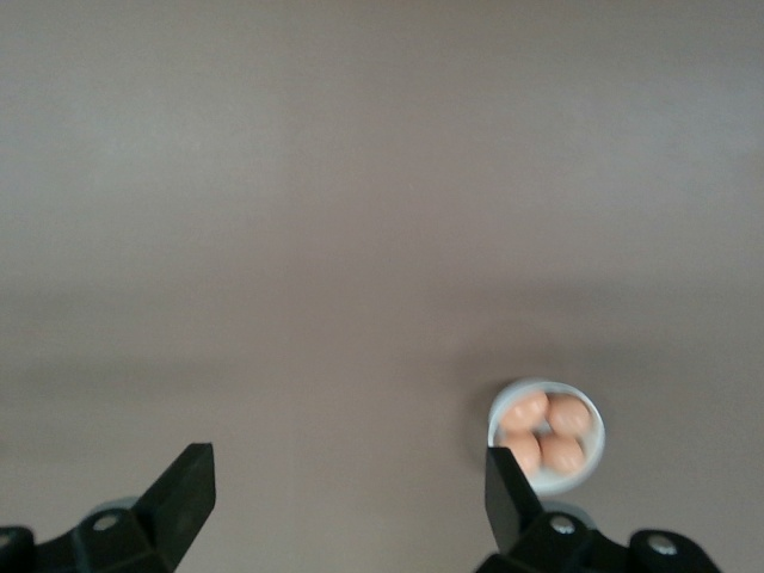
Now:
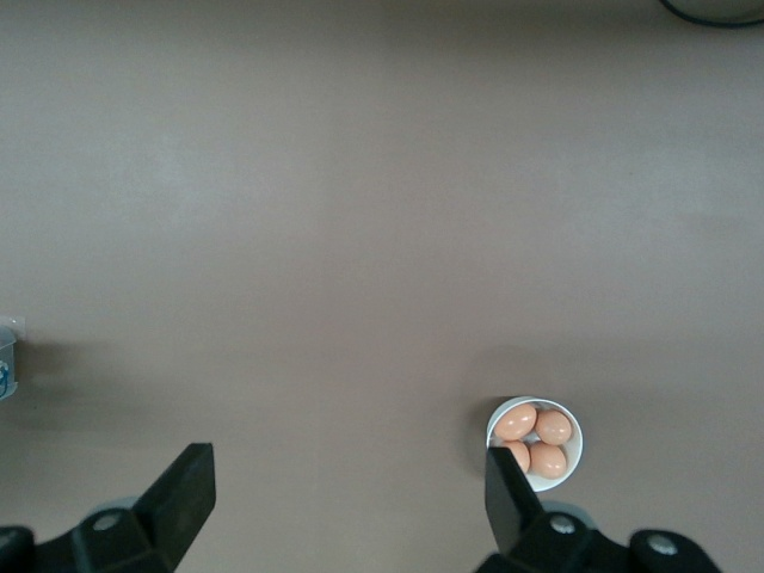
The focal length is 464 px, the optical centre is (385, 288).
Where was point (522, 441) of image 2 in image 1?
[531, 431]
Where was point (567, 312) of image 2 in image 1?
[585, 278]
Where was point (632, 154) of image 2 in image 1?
[668, 77]
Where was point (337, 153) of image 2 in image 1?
[295, 87]
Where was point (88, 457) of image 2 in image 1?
[23, 466]
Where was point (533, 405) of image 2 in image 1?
[543, 390]
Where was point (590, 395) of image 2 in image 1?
[610, 376]
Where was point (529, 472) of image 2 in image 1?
[540, 466]
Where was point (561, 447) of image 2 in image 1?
[577, 438]
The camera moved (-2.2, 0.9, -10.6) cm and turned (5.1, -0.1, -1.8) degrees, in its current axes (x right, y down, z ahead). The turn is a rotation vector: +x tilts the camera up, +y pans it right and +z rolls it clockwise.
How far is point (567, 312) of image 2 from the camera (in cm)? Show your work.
Same point in image 1: (585, 278)
Lens distortion: small
Corrected for the turn = (585, 278) rotated by (-5.1, 0.1, 1.8) degrees = (586, 326)
Parallax in x = 586 - 567 = 19 px
Pixels from centre = 586 - 385 = 201 px
Depth = (focal length * move right - pixels from centre * move ahead) / parallax = (464 * (-2.2) - 201 * (-10.6)) / 19 = (-1020.8 - (-2130.6)) / 19 = 1109.8 / 19 = 58.4 cm
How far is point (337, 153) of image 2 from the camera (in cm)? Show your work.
Same point in image 1: (295, 87)
Lens distortion: small
Corrected for the turn = (295, 87) rotated by (-5.1, 0.1, 1.8) degrees = (304, 132)
Parallax in x = 304 - 337 = -33 px
Pixels from centre = 304 - 385 = -81 px
Depth = (focal length * move right - pixels from centre * move ahead) / parallax = (464 * (-2.2) - (-81) * (-10.6)) / (-33) = (-1020.8 - 858.6) / (-33) = -1879.4 / (-33) = 57.0 cm
